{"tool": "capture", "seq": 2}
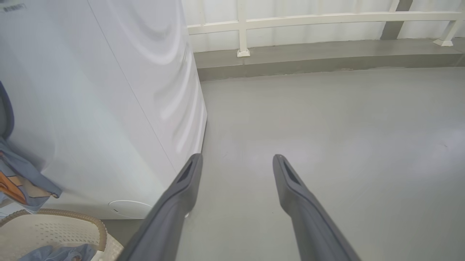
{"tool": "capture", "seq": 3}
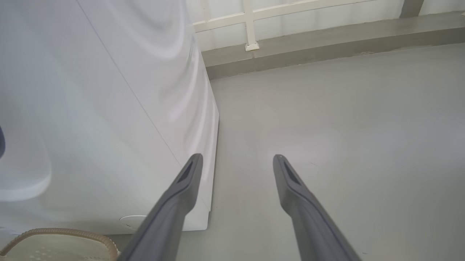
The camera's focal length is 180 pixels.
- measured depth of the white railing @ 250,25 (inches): 35.8
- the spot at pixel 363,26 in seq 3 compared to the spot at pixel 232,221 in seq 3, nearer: spot at pixel 232,221 in seq 3
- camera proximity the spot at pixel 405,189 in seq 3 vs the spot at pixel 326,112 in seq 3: spot at pixel 405,189 in seq 3
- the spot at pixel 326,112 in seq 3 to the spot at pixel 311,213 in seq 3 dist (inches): 24.7
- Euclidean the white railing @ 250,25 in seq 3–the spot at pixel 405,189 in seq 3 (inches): 36.7
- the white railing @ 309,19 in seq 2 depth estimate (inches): 35.8
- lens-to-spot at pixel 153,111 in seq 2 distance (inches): 11.7
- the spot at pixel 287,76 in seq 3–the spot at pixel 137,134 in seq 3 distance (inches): 31.6
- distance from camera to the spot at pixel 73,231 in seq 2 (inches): 15.9
